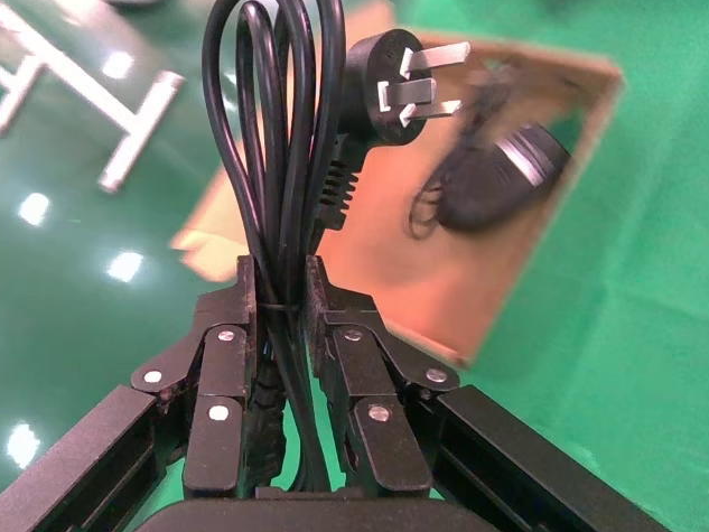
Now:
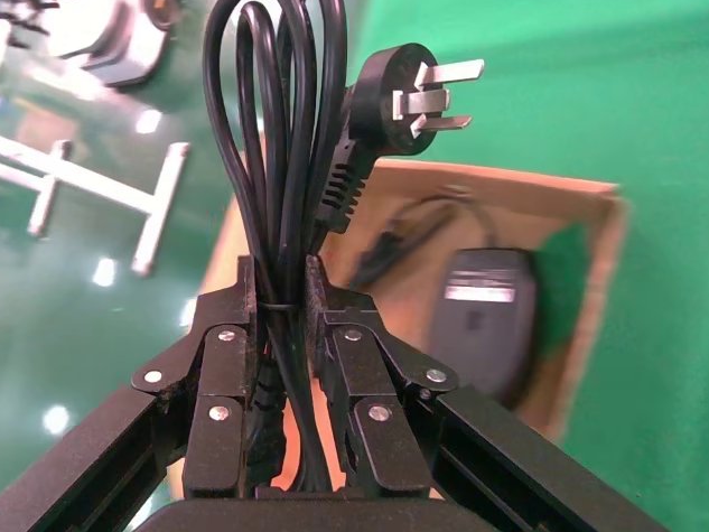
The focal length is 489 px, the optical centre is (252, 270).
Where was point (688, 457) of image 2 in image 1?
[597, 265]
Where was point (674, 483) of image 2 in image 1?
[586, 281]
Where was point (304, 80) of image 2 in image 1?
on the gripper
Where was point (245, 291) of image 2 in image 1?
on the gripper
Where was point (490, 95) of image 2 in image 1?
[509, 16]
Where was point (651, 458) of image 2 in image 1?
[574, 266]
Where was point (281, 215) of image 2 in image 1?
on the gripper
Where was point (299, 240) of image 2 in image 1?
on the gripper
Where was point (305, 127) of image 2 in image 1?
moved
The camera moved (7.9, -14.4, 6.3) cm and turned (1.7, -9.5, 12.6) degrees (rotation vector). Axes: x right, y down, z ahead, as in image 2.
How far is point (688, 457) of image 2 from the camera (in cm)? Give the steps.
Match in image 1: (597, 265)
Lens distortion: small
Without the rotation = (597, 265) rotated by (-1.7, 9.5, -12.6) degrees = (724, 184)
Shift in y = 184 − 457 = -273 px
Pixels from centre = 184 − 270 = -86 px
Depth = (focal length × move down − pixels from centre × move ahead) / shift = (489 × (-14.4) − (-86) × 6.3) / (-273) = (-7041.6 − (-541.8)) / (-273) = -6499.8 / (-273) = 23.8 cm
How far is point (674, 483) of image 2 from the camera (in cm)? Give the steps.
Match in image 1: (586, 281)
Lens distortion: small
Without the rotation = (586, 281) rotated by (-1.7, 9.5, -12.6) degrees = (715, 205)
Shift in y = 205 − 483 = -278 px
Pixels from centre = 205 − 270 = -65 px
Depth = (focal length × move down − pixels from centre × move ahead) / shift = (489 × (-14.4) − (-65) × 6.3) / (-278) = (-7041.6 − (-409.5)) / (-278) = -6632.1 / (-278) = 23.9 cm
